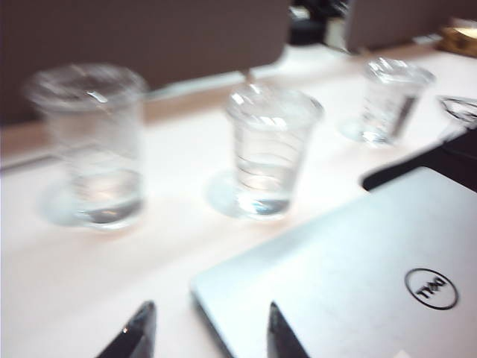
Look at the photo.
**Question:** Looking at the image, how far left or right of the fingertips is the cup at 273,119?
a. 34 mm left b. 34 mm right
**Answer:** b

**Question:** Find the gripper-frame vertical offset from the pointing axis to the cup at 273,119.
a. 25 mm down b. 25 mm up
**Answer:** a

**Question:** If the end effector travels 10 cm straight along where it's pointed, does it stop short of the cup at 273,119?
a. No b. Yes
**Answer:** b

